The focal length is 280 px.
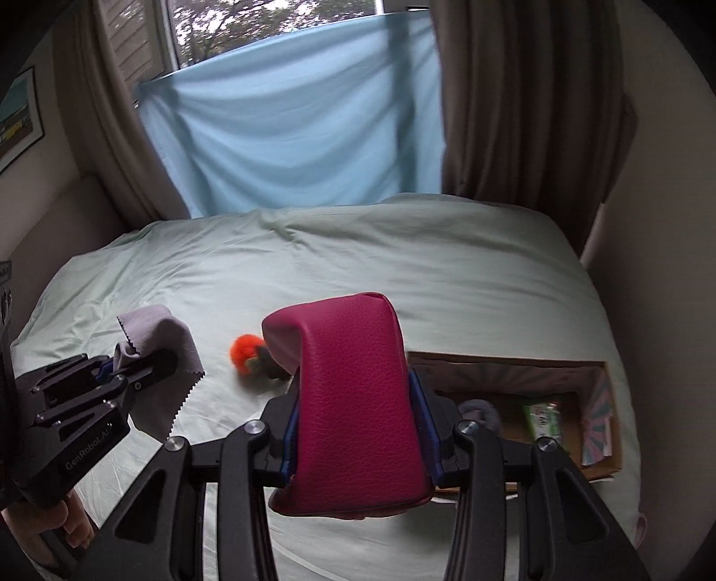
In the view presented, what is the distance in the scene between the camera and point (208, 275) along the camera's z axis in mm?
657

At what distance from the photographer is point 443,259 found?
56.8 cm

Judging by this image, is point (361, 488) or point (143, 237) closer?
point (361, 488)

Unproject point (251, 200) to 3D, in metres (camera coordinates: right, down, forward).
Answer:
(-0.459, -0.451, 1.048)

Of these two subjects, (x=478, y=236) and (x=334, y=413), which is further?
(x=478, y=236)

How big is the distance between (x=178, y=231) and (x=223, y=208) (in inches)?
11.77

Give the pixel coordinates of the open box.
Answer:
(608, 451)

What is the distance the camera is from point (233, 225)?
0.800 meters

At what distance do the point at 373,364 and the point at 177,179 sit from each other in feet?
4.444

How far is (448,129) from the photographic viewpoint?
0.576 m

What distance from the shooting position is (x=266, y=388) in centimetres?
43.7

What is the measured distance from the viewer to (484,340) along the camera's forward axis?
1.424 feet

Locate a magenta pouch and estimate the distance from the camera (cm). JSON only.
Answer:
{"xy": [353, 402], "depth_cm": 8.7}

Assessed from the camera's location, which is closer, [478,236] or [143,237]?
[478,236]

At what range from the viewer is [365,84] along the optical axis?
65.5 centimetres

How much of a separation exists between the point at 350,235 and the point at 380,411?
1.978 feet

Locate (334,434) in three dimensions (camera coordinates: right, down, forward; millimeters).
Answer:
(-8, 41, 81)

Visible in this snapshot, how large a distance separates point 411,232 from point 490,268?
20.3cm

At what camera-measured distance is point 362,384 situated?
9.2 centimetres
